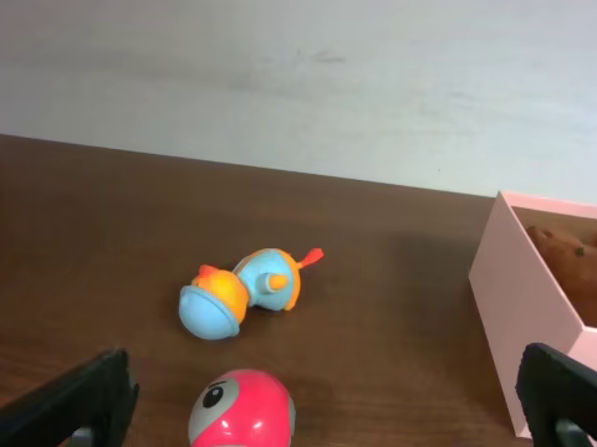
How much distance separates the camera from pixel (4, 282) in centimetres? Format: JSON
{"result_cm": 37.3}

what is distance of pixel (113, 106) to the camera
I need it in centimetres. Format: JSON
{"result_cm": 62.7}

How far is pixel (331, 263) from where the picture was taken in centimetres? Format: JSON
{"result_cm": 42.8}

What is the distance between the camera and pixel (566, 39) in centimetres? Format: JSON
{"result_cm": 49.4}

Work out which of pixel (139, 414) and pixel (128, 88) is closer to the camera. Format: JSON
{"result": "pixel (139, 414)"}

